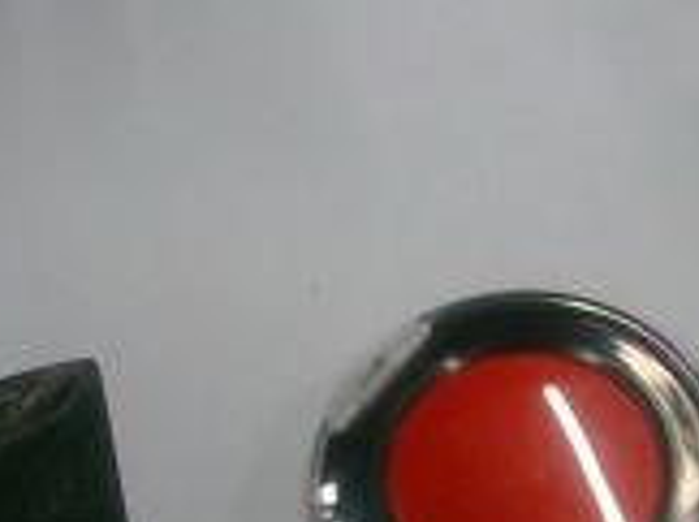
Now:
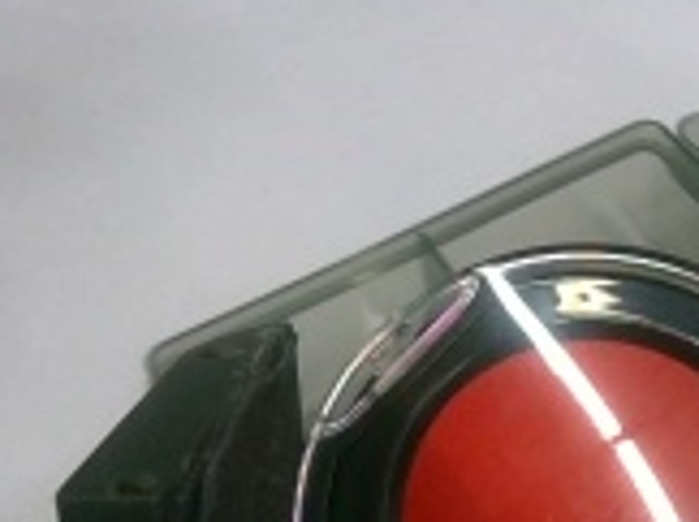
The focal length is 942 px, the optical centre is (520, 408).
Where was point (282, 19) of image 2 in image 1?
out of view
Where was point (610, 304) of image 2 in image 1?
moved
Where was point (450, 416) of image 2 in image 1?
moved
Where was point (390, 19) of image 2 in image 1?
out of view
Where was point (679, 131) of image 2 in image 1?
out of view
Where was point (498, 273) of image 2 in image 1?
moved
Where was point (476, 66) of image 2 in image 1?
out of view
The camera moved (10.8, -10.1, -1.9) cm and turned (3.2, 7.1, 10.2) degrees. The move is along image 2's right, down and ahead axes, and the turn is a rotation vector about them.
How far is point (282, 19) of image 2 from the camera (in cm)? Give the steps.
Same point in image 1: out of view, so can't triangulate
Depth by eye ≈ 32.2 cm
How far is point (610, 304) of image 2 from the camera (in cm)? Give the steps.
Same point in image 1: it moved, so can't triangulate
Depth by eye ≈ 8.9 cm
